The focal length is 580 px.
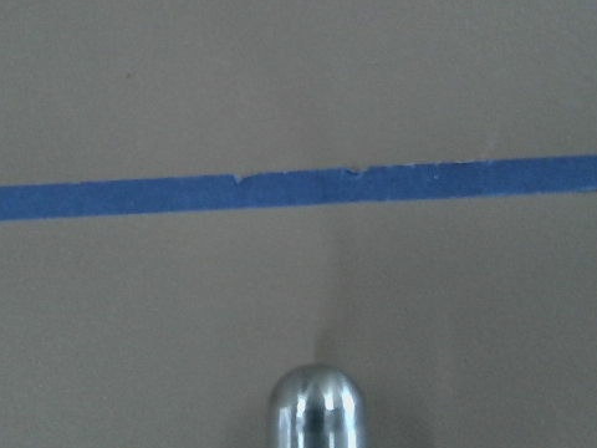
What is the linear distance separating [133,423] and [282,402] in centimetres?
4.4

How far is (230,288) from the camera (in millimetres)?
162

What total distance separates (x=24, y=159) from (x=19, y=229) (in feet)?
0.065

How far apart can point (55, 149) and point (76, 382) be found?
0.218 feet

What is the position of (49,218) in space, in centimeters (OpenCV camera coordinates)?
(-7.1, -0.2, 16.2)

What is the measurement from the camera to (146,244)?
0.162 m

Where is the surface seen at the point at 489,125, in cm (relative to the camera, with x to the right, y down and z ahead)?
(5.2, -2.7, 16.0)

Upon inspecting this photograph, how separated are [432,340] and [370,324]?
0.69 inches

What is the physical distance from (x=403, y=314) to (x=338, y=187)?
1.55 inches

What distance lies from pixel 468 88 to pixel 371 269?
56mm

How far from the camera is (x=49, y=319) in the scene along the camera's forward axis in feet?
0.533

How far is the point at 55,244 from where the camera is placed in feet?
0.532

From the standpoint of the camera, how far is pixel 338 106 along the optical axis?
161 millimetres

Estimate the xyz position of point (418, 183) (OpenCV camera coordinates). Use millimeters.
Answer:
(33, -11, 161)

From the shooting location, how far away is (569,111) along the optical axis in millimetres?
160

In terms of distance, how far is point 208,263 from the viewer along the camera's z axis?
162mm

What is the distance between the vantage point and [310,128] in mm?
161

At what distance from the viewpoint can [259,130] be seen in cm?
16.1
